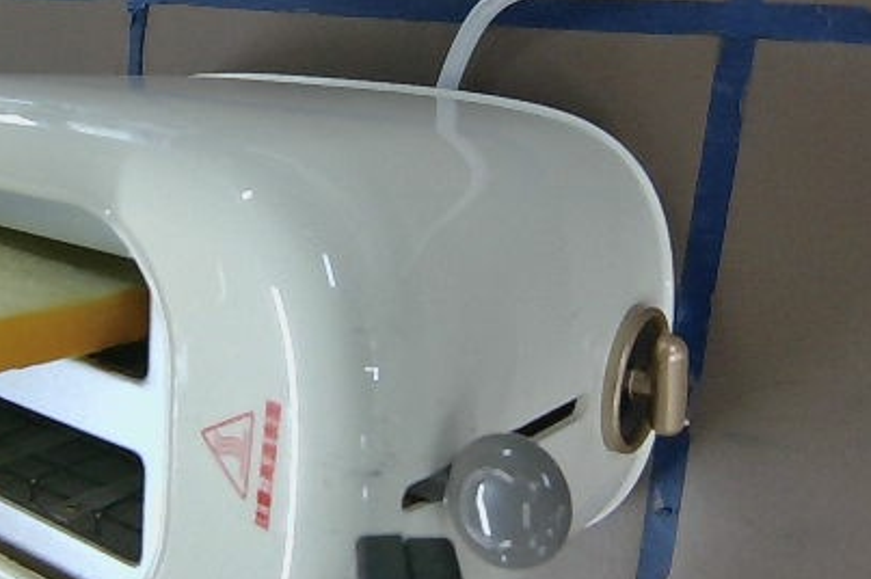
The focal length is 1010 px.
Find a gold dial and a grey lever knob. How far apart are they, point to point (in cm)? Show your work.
Gold dial: pixel (653, 379), depth ≈ 25.8 cm
Grey lever knob: pixel (511, 502), depth ≈ 17.6 cm
Gap across the image ≈ 5.2 cm
Depth gap = 25.8 − 17.6 = 8.2 cm
Total distance = √(gap across the image² + depth gap²) = √(5.2² + 8.2²) = 9.7 cm
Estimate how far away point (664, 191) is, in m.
0.297
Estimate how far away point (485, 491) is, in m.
0.179
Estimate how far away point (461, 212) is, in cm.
20.9
